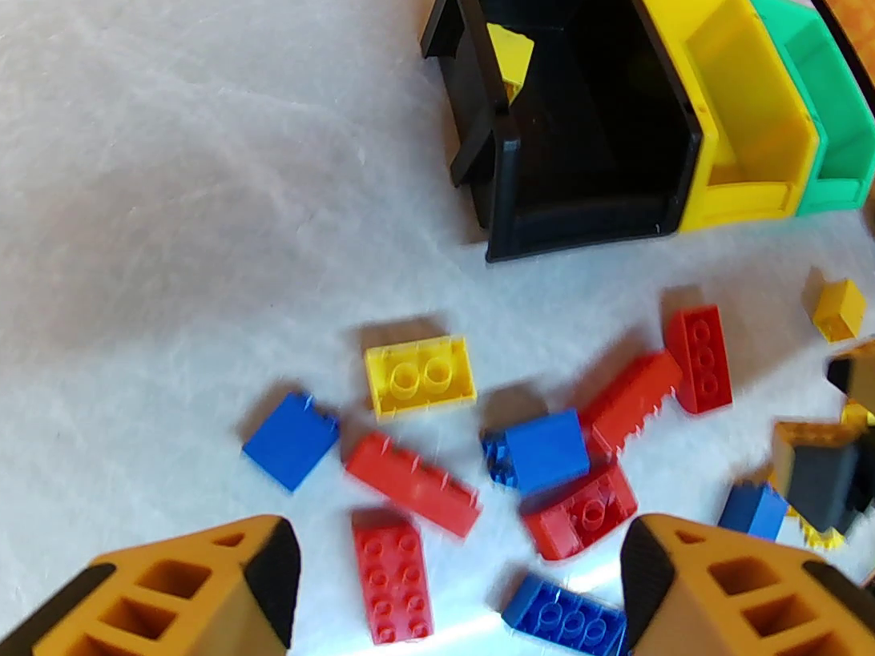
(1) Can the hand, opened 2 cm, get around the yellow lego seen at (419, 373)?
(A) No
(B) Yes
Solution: (A)
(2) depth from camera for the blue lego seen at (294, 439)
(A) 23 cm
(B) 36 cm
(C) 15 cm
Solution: (A)
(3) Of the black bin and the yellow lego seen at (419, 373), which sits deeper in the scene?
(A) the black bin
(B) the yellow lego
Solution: (A)
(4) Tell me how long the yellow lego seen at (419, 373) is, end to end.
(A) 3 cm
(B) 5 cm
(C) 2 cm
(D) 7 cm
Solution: (B)
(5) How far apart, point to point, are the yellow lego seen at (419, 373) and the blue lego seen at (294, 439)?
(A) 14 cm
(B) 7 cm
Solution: (B)
